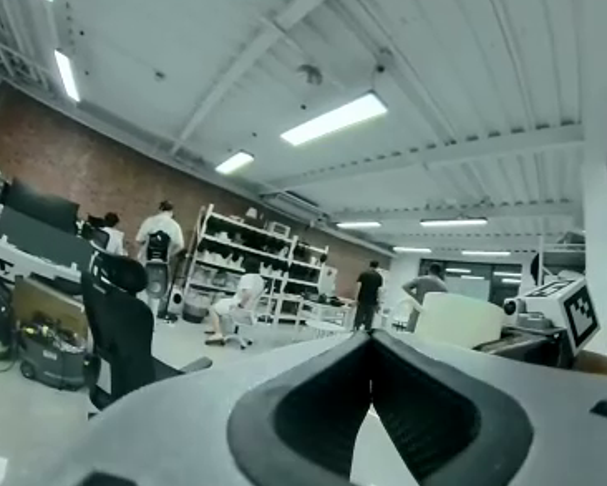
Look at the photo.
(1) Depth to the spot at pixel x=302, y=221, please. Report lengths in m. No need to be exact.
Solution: The spot at pixel x=302, y=221 sits about 5.3 meters away.
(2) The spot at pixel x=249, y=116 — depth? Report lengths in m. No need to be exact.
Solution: The depth is 3.0 meters.
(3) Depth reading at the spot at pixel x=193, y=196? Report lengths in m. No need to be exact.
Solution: About 5.0 meters.
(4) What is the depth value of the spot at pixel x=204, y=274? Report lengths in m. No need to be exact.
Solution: It's 4.7 meters away.
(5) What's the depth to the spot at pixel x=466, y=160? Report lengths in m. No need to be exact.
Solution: 2.2 meters.
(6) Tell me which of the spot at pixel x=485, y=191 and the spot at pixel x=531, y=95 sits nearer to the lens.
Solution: The spot at pixel x=531, y=95.
